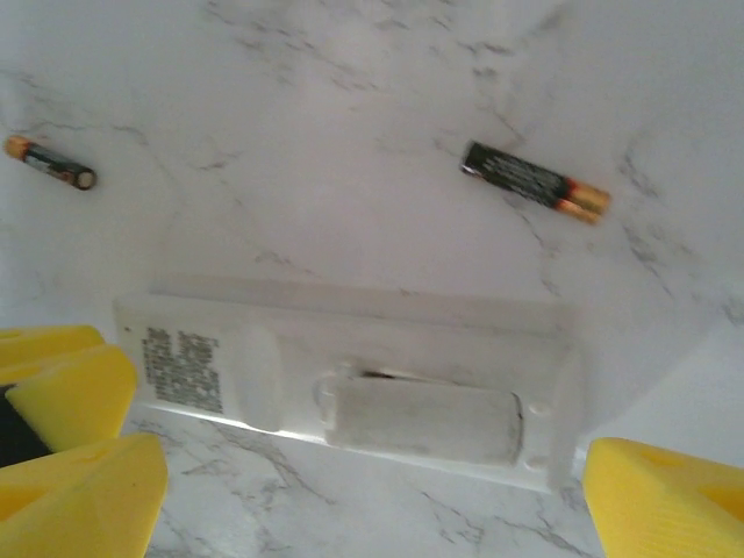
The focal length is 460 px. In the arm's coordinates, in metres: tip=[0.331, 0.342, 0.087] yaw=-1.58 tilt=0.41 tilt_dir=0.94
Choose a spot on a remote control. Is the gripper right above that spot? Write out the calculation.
Remote control: at (349, 384)
Spot straight below the gripper: (434, 364)
Offset right in the image ≈ -0.027 m
Offset up in the image ≈ -0.008 m
Image right, in the arm's axes = (cos(yaw), sin(yaw)) = (cos(-1.58), sin(-1.58)) = (-0.009, -1.000)
Image up, in the arm's axes = (-sin(yaw), cos(yaw)) = (1.000, -0.009)
Move = offset right × image right + offset up × image up = -0.027 × (-0.009, -1.000) + (-0.008) × (1.000, -0.009) = (-0.008, 0.027) m
New position = tip + move = (0.331, 0.342) + (-0.008, 0.027) = (0.323, 0.369) m
Length of the move = √((-0.008)² + 0.027²) = 0.028 m
Lined up (within 0.02 m)? 0.028 ≥ 0.02, so no
